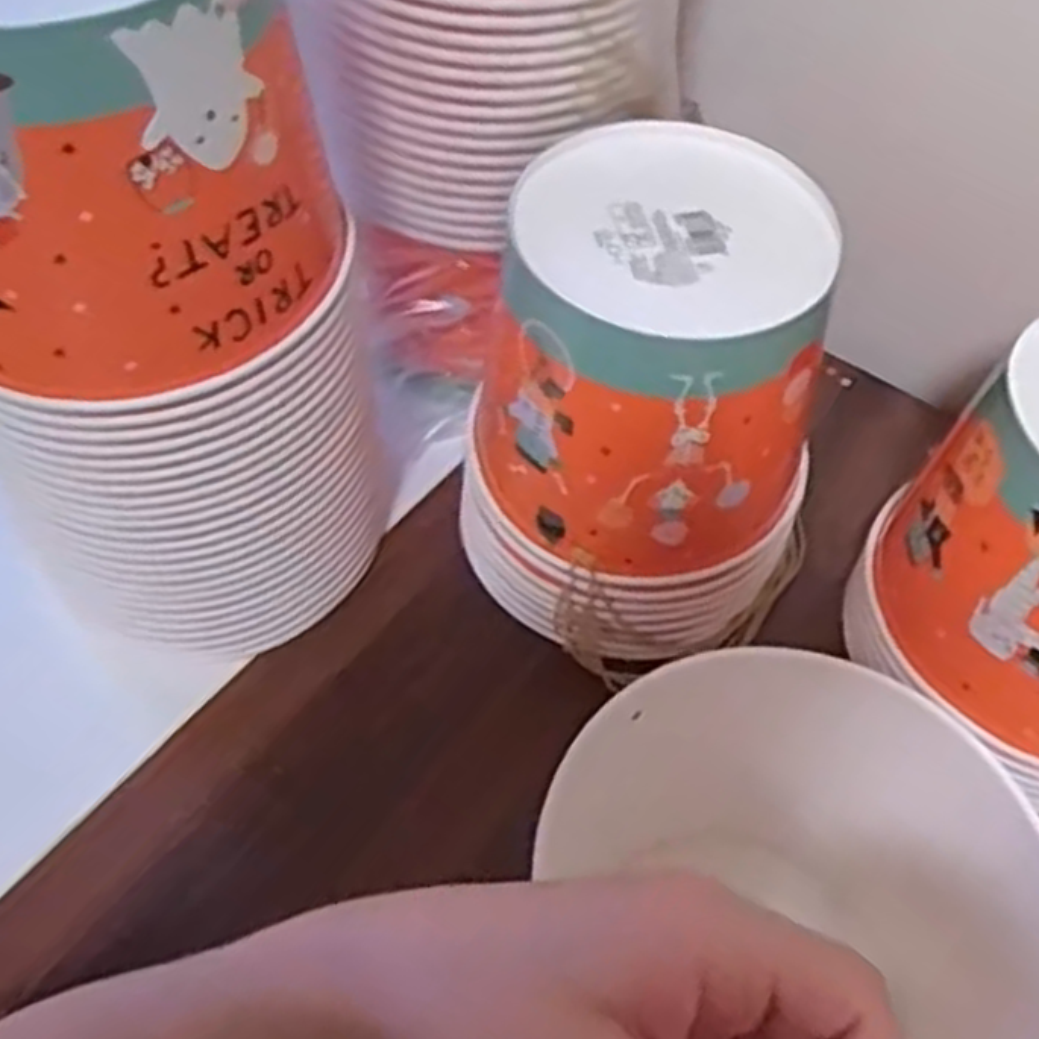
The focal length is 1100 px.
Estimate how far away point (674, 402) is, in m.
0.416
